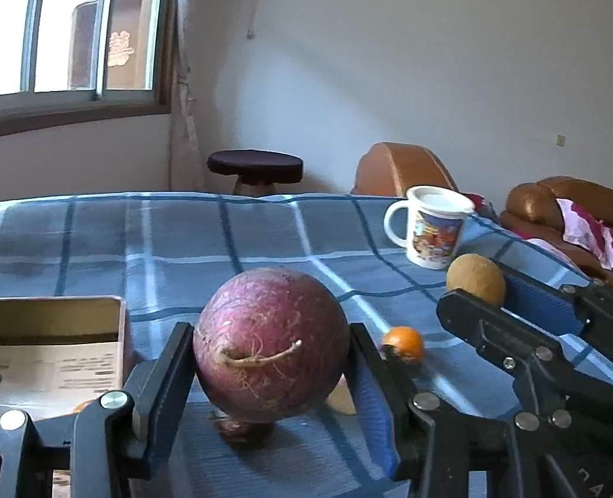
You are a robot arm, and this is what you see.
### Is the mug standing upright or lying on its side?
The mug is standing upright.

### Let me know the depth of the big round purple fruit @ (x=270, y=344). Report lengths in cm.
about 8.9 cm

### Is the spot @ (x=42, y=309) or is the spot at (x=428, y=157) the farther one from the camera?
the spot at (x=428, y=157)

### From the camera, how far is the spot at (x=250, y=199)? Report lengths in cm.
about 50.1 cm

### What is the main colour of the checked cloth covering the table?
The cloth is mainly blue.

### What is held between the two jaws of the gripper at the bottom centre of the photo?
The gripper is holding a big round purple fruit or vegetable.

